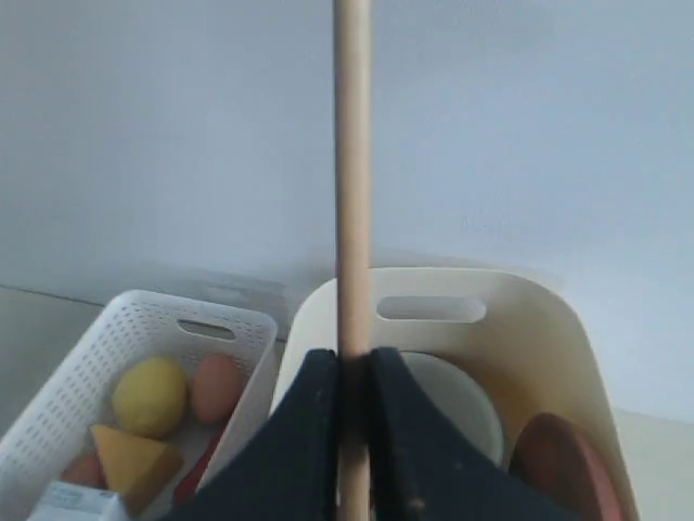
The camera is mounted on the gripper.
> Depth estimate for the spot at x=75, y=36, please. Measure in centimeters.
33.9 cm from the camera.
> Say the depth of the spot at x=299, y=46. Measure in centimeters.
It's about 30.0 cm away.
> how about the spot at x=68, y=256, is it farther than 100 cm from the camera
no
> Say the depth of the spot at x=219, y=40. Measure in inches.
The depth is 12.3 in.
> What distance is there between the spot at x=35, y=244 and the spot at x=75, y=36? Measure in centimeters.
I'd say 26.1 cm.
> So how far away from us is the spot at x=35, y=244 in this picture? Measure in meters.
The camera is 0.522 m from the spot at x=35, y=244.
